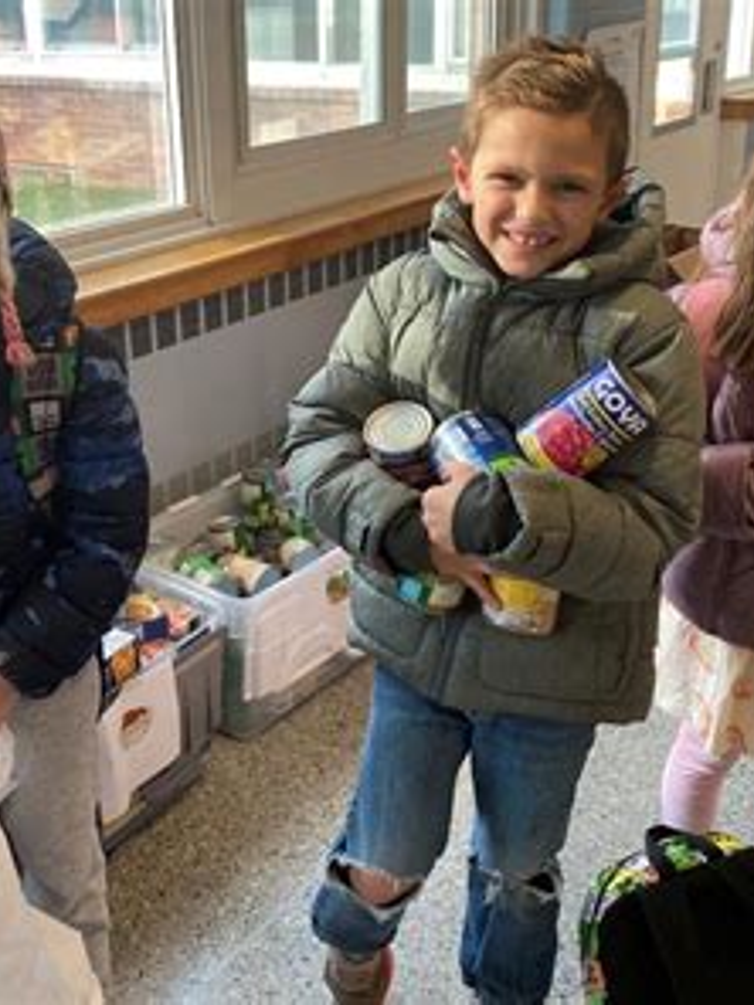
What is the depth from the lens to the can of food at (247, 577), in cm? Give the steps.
Opposite edges: (223, 573), (282, 573)
True span across the line of sight ≈ 9.8 cm
Span in the image = 282 - 223 = 59 px
Focal length ≈ 1280 px
Distance from the camera = focal length × true span / span in the image = 1280 × 9.8 / 59 = 212.6 cm
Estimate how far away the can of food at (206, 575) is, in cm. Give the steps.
Opposite edges: (176, 563), (242, 593)
True span across the line of sight ≈ 12.0 cm
Span in the image = √((242 - 176)² + (593 - 563)²) = 72 px
Distance from the camera = focal length × true span / span in the image = 1280 × 12.0 / 72 = 213.3 cm
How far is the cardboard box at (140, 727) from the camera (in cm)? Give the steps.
Opposite edges: (174, 650), (105, 825)
True span across the line of sight ≈ 26.2 cm
Span in the image = √((174 - 105)² + (825 - 650)²) = 188 px
Distance from the camera = focal length × true span / span in the image = 1280 × 26.2 / 188 = 178.4 cm
